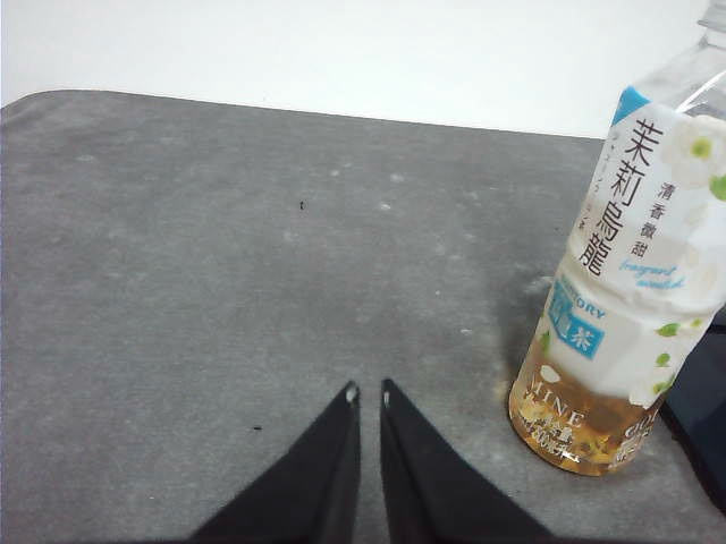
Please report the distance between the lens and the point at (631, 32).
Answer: 65.3 cm
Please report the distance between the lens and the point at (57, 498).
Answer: 21.6 cm
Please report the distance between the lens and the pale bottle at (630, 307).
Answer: 19.9 cm
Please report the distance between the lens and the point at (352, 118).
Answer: 68.9 cm
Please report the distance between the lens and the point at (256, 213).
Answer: 43.9 cm
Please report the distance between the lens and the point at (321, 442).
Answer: 9.1 cm
